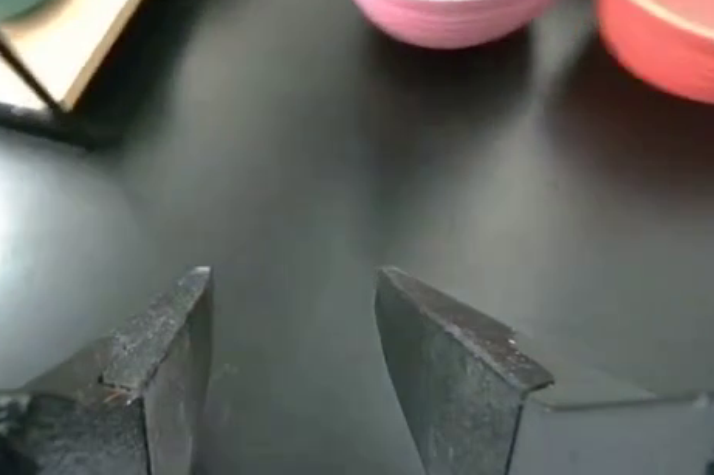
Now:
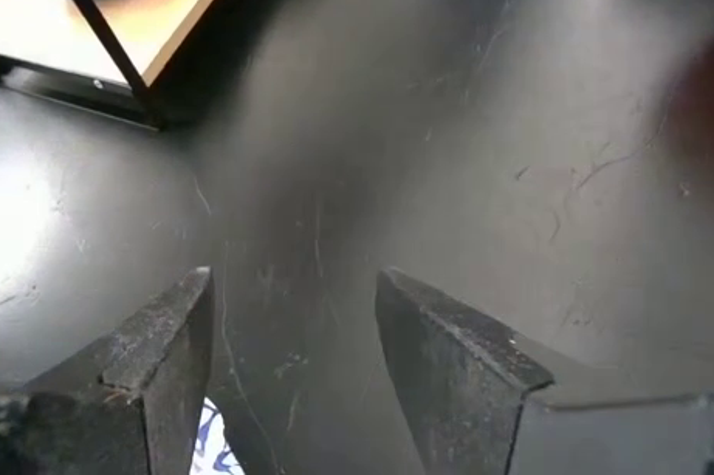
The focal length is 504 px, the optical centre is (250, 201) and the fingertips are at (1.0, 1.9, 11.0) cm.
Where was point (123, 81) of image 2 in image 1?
[41, 107]
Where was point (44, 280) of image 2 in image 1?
out of view
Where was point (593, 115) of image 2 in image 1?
[497, 124]
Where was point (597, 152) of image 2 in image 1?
[511, 158]
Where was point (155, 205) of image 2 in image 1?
[89, 226]
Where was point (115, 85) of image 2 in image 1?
[34, 111]
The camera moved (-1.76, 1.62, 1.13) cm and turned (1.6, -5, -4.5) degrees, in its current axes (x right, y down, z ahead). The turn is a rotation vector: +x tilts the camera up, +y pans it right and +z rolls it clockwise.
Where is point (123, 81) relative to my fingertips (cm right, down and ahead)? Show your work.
Same point in image 1: (41, 107)
Lens distortion: small
Without the rotation = (41, 107) rotated by (-1.6, 5, 4.5) degrees = (99, 110)
Parallax in y = 110 - 81 = 29 px
Pixels from centre = 110 - 201 = -91 px
Depth = (focal length × move down - pixels from centre × move ahead) / parallax = (504 × 1.62 - (-91) × 1.13) / 29 = (816.48 - (-102.83)) / 29 = 919.31 / 29 = 31.7 cm
Right of the camera = (x - centre x) × depth / focal length = (123 - 250) × 31.7 / 504 = -8.0 cm
Down from the camera = (y - centre y) × depth / focal length = (81 - 201) × 31.7 / 504 = -7.5 cm
From the fingertips = (right, down, depth) - fingertips = (-8.0, -7.5, 31.7) - (1.0, 1.9, 11.0) = (-9.0, -9.4, 20.7) cm
If I closed now, would that point be between the fingertips? no
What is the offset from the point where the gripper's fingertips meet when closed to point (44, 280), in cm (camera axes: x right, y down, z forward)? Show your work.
Same point in image 1: out of view, so can't triangulate
Depth by eye ≈ 32.2 cm
Right of the camera = (x - centre x) × depth / focal length = (44 - 250) × 32.2 / 504 = -13.2 cm
Down from the camera = (y - centre y) × depth / focal length = (280 - 201) × 32.2 / 504 = 5.0 cm
From the fingertips = (right, down, depth) - fingertips = (-13.2, 5.0, 32.2) - (1.0, 1.9, 11.0) = (-14.2, 3.1, 21.2) cm
If I closed now, would that point be between the fingertips? no
